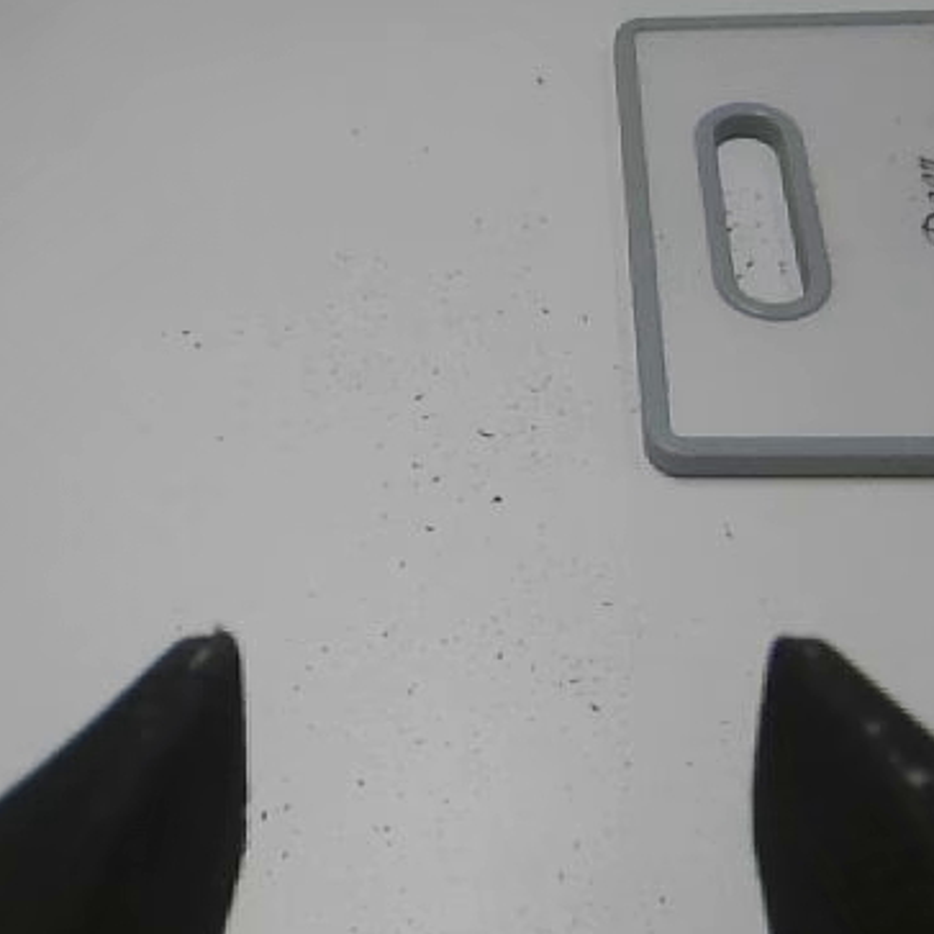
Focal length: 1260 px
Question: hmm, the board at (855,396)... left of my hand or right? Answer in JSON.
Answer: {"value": "right"}

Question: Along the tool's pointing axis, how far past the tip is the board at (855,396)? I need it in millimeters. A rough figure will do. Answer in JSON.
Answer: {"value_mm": 280}

